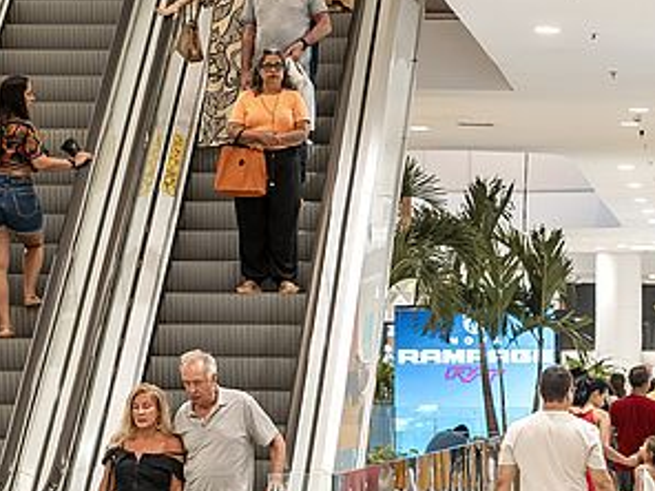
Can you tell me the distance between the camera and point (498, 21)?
17171 mm

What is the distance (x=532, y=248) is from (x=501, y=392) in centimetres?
165

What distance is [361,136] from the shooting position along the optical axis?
50.3ft

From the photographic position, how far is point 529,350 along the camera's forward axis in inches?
983

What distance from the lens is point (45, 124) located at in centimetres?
1542

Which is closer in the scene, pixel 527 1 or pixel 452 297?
pixel 527 1

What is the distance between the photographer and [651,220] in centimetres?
4124

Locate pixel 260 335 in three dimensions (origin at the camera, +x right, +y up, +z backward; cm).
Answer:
(-38, -51, -1417)

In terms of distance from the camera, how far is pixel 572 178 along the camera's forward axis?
47.2m

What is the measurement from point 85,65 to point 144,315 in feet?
8.00

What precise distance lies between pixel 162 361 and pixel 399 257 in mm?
9990

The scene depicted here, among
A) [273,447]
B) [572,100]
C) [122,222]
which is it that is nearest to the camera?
[273,447]

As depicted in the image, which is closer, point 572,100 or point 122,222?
point 122,222

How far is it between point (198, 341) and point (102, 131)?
1.37 meters

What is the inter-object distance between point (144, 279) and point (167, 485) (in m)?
2.71

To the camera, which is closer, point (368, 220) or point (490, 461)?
point (368, 220)

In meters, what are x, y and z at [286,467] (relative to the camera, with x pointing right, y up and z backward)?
(-0.21, -1.14, -12.68)

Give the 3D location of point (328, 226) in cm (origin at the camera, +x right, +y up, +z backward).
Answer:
(1, 11, -1448)

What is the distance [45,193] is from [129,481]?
12.2ft

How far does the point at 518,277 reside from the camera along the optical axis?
80.3 ft

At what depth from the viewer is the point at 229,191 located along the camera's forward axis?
45.8ft

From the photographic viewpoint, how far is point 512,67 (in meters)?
19.8

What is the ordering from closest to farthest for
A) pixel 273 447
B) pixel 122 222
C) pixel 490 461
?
pixel 273 447
pixel 122 222
pixel 490 461
